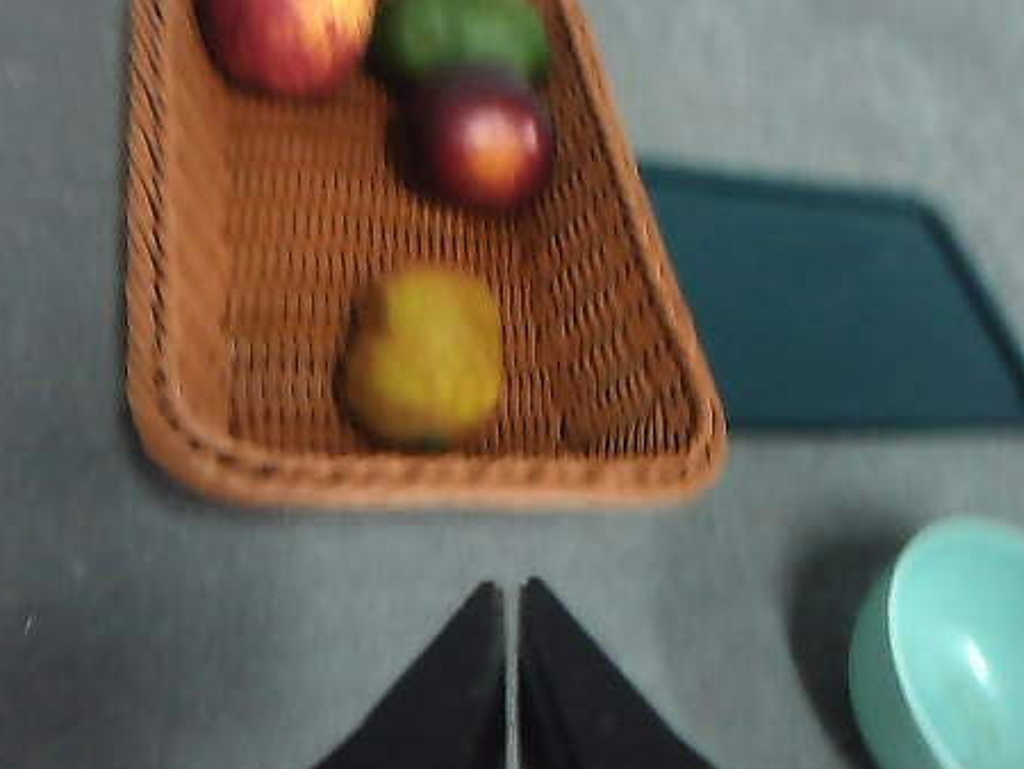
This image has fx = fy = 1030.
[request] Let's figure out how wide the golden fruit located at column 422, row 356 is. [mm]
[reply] About 53 mm
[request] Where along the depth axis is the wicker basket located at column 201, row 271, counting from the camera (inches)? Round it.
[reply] About 14 in
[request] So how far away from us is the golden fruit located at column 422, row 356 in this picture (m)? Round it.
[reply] About 0.34 m
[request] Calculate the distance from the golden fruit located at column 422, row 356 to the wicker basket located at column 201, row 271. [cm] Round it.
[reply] About 8 cm
